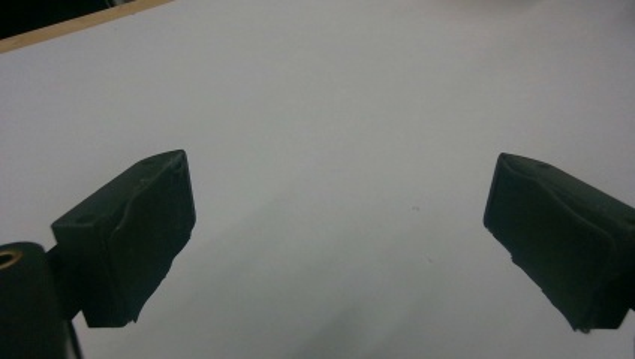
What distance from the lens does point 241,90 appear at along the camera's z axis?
0.829 ft

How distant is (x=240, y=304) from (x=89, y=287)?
0.307 feet

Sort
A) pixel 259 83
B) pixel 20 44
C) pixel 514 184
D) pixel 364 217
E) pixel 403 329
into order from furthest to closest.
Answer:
1. pixel 20 44
2. pixel 259 83
3. pixel 364 217
4. pixel 403 329
5. pixel 514 184

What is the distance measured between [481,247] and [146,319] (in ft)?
0.534

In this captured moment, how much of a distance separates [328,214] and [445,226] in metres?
0.061

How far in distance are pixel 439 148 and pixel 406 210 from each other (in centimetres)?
5.4

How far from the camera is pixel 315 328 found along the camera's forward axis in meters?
0.140

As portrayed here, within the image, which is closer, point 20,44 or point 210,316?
point 210,316

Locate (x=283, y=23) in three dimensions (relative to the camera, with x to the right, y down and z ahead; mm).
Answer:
(-33, -160, 332)

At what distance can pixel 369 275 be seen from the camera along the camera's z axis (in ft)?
0.504

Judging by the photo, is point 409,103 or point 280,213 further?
point 409,103

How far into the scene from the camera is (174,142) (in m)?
0.216

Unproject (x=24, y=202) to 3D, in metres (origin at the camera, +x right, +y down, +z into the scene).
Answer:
(-0.169, 0.014, 0.186)

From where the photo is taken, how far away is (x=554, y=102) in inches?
9.02

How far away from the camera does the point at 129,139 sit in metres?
0.219

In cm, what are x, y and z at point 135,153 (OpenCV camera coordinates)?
(-11.8, -1.7, 21.1)

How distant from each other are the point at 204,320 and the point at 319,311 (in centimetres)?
5.2

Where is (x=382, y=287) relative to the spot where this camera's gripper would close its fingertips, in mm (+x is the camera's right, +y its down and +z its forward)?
(20, 44, 38)

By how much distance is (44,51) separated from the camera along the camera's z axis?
30.6 cm

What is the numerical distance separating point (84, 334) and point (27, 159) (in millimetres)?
137

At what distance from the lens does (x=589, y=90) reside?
23.7cm

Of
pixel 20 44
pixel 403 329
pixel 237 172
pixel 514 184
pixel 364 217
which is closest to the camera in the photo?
pixel 514 184

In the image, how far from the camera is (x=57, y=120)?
9.27 inches

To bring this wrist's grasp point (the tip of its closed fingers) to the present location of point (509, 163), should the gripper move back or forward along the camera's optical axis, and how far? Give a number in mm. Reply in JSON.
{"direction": "back", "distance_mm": 30}

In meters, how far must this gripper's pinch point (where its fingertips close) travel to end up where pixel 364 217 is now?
0.065

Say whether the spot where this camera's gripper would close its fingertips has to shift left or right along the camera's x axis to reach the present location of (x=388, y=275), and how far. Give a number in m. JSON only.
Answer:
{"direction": "right", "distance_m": 0.024}

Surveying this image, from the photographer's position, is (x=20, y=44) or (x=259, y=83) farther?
(x=20, y=44)
